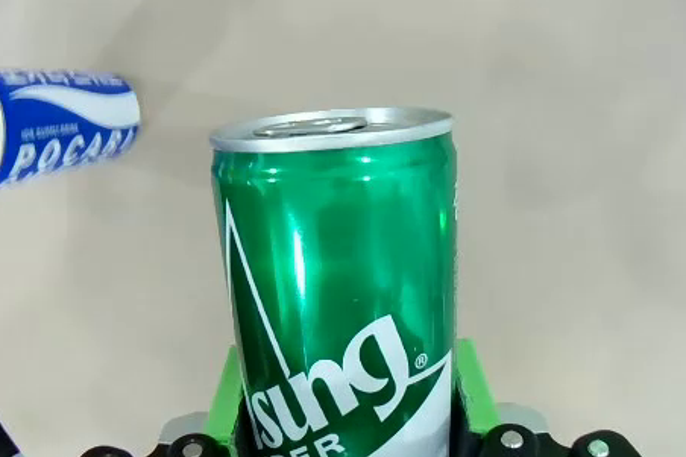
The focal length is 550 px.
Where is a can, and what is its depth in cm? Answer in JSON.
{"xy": [336, 199], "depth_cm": 9.4}
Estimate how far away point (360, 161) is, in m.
0.093
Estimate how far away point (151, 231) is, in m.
0.315
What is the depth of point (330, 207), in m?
0.094
